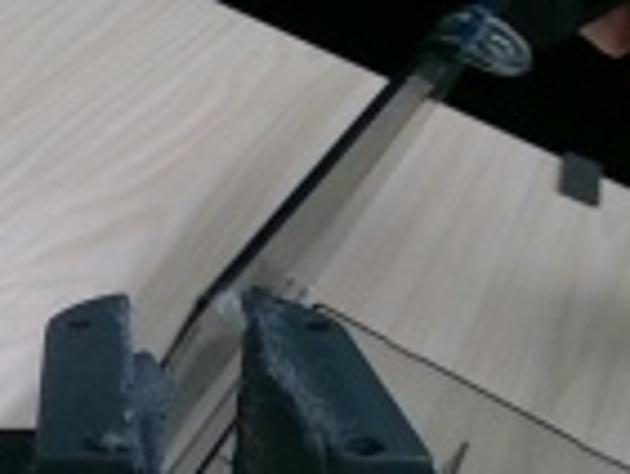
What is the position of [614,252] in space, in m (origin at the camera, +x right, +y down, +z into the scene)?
(0.138, 0.009, 0.503)

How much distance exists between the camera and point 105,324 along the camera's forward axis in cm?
9.7

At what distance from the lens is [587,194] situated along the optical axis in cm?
53.9

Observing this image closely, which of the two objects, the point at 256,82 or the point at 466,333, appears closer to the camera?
the point at 466,333

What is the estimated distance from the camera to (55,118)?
43.0 centimetres

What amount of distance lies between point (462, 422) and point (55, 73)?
24.9 cm

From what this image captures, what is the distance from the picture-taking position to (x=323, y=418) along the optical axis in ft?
0.270

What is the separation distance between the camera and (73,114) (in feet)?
1.435

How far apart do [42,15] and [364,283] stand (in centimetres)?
23.2

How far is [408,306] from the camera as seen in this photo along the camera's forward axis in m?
0.408

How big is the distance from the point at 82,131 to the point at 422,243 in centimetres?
15.8

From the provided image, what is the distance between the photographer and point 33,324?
12.75 inches

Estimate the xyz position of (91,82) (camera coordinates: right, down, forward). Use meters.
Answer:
(-0.108, -0.075, 0.466)

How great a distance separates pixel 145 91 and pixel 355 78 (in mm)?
135

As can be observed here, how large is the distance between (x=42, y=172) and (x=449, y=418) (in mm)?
187

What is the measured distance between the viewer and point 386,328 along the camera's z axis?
0.391 metres

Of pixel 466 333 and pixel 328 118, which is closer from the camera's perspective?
pixel 466 333

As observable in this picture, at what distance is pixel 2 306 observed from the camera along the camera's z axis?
32.5 cm

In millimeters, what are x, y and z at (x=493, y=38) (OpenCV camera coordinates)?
(39, -45, 242)
